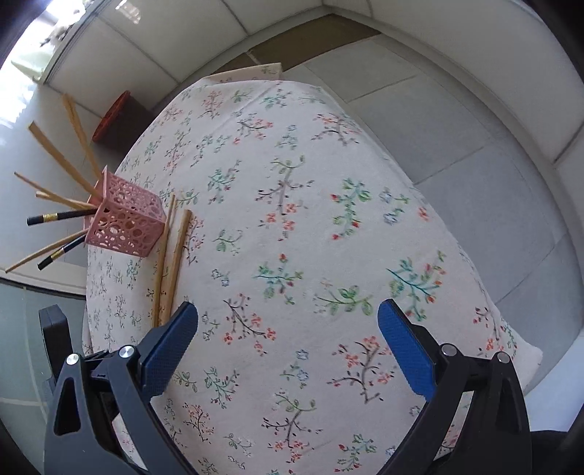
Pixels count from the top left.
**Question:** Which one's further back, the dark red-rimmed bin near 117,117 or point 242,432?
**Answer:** the dark red-rimmed bin near 117,117

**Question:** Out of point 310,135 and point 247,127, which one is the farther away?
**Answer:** point 247,127

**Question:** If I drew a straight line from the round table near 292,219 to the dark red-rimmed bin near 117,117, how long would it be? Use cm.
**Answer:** approximately 89.6 cm

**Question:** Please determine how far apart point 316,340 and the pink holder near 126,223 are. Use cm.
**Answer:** approximately 24.4 cm

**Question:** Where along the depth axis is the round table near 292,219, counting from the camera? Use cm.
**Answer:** approximately 19.7 cm

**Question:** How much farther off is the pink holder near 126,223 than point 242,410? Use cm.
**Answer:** approximately 4.7 cm

